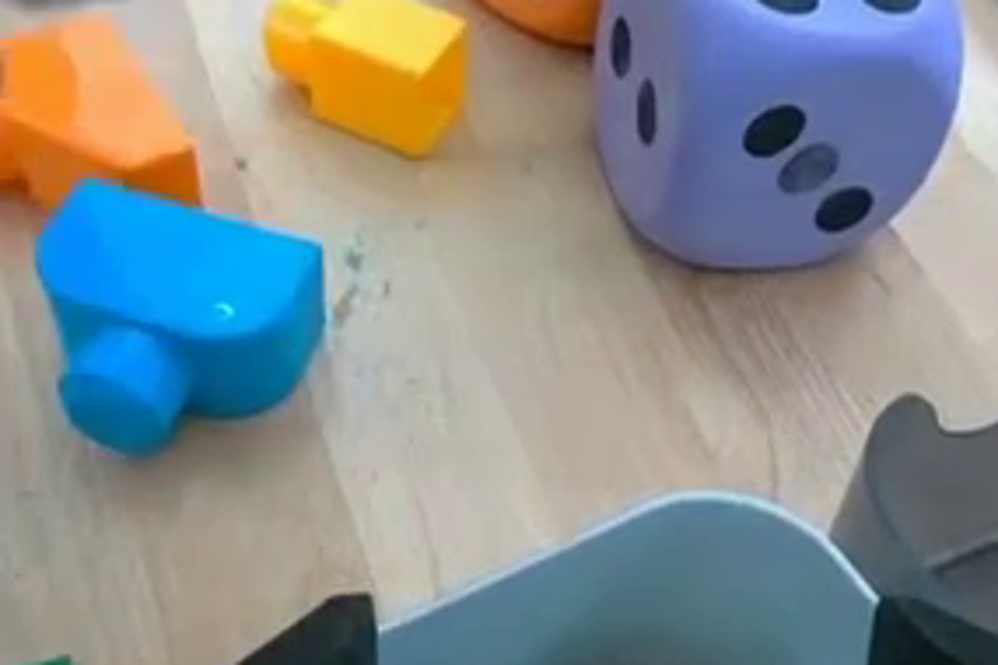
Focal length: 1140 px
A curtain drawn sideways across the camera's view hides the orange block @ x=78, y=124 sooner than the yellow block @ x=365, y=47. Was it drawn from the left or right?
left
Would the orange block @ x=78, y=124 get closer to the centre if the camera's view shifted left?
yes
After turning the picture upside down, would the blue block @ x=187, y=292 end up nearer the bottom edge than the yellow block @ x=365, y=47?
no
When swapping the blue block @ x=187, y=292 and the yellow block @ x=365, y=47, which object travels toward the right of the frame: the yellow block @ x=365, y=47 or the blue block @ x=187, y=292?
the blue block
Trimming the image from the top edge downward, which of the yellow block @ x=365, y=47 or the blue block @ x=187, y=292 stays visible longer?
the blue block
